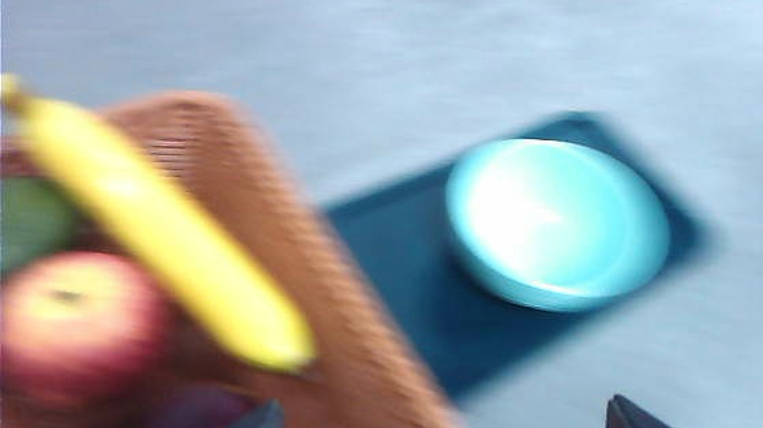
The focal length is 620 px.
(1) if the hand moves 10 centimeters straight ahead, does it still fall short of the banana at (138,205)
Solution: yes
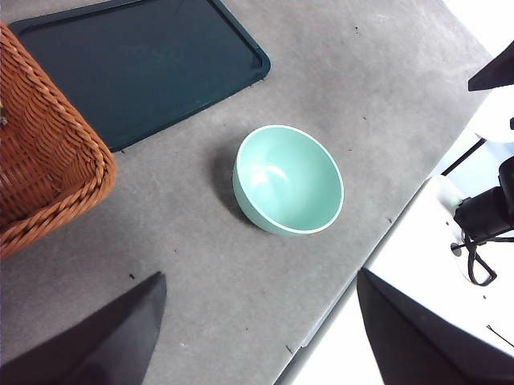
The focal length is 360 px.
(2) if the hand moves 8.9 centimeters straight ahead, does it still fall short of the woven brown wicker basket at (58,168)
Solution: yes
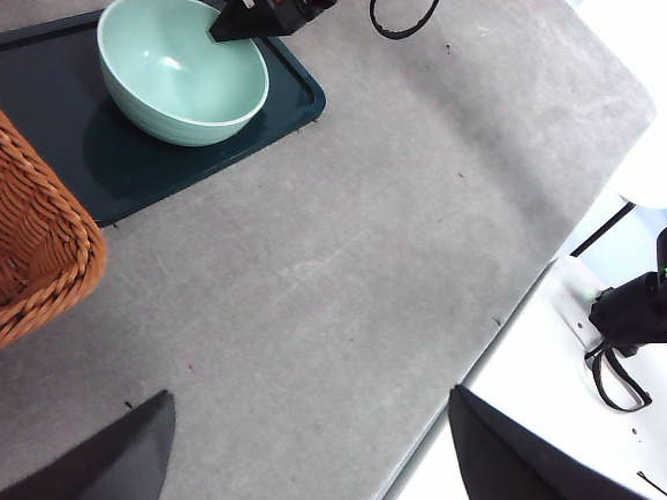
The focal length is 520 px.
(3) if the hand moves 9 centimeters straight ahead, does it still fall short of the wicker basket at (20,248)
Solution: yes
